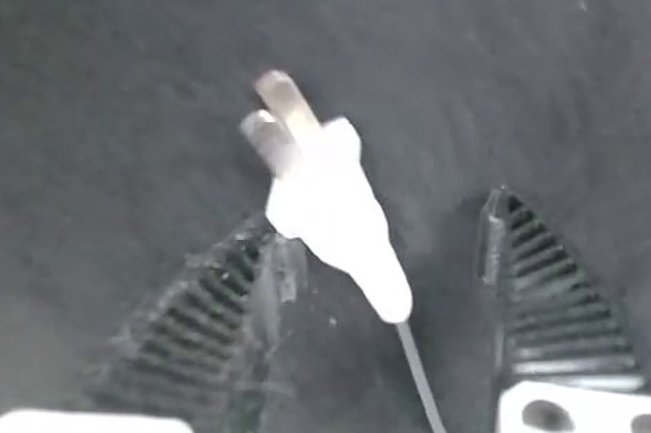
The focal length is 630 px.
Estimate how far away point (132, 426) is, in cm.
7.4
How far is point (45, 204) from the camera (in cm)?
11.8
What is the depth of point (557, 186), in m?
0.127
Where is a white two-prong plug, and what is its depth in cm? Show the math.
Pixel: (324, 206)
Endpoints: (268, 219), (369, 185)
Apparent size = sqrt((369 - 268)^2 + (219 - 185)^2) = 107 px
Physical size: about 2.0 cm
Distance = focal length * physical size / apparent size = 630 * 2.0 / 107 = 11.8 cm
